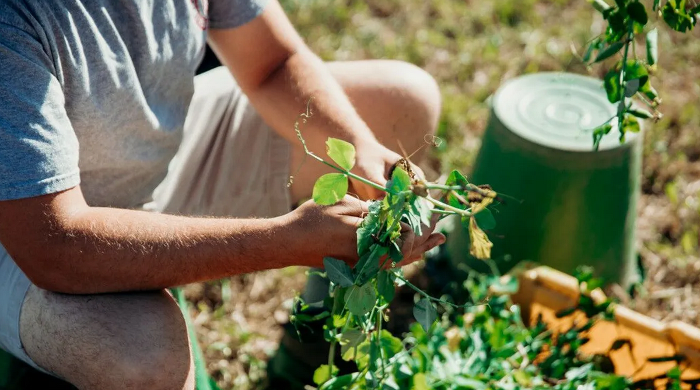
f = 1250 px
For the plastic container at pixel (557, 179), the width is 0.28 meters.
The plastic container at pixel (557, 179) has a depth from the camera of 1.71 meters.
